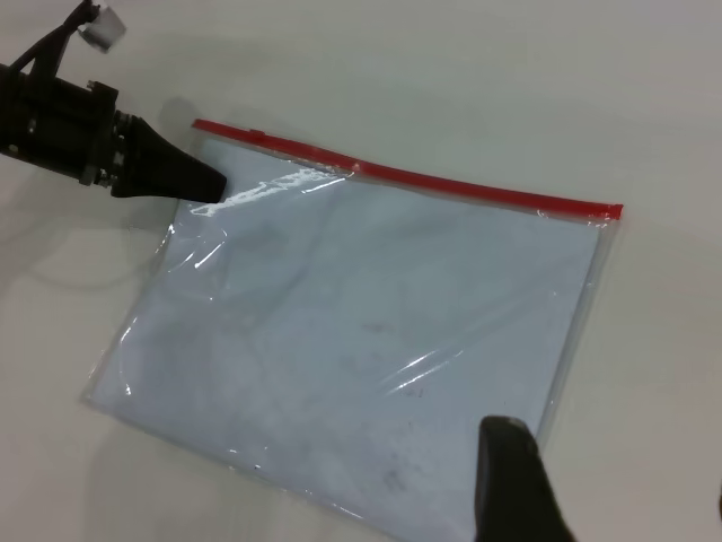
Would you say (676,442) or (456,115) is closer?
(676,442)

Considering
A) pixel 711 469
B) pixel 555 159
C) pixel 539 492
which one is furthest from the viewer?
pixel 555 159

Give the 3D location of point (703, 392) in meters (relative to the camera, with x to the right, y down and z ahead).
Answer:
(0.186, 0.062, 0.369)

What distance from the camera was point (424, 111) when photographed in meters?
0.501

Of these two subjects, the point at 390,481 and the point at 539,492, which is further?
the point at 390,481

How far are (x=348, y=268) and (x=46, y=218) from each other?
0.277 m

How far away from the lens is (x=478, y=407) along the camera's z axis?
0.402 meters

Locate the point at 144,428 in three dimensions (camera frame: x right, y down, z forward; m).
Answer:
(-0.142, 0.103, 0.467)

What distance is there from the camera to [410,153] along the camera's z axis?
0.489m

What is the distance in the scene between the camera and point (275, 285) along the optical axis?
1.577 feet

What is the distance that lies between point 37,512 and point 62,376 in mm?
95

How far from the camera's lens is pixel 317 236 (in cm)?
48.6

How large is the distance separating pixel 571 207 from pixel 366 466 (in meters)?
0.206

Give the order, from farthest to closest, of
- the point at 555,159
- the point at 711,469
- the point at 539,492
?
the point at 555,159 → the point at 711,469 → the point at 539,492

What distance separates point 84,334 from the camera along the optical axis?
1.706 ft

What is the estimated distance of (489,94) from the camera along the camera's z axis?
0.490 meters

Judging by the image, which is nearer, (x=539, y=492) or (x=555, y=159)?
(x=539, y=492)

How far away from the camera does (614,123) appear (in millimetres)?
450

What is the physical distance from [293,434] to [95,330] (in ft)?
0.618

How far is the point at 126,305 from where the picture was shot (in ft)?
1.692

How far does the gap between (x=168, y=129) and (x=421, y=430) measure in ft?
1.081

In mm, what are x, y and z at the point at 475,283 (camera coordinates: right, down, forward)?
(76, 5, 434)

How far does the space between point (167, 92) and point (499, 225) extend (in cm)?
31.9
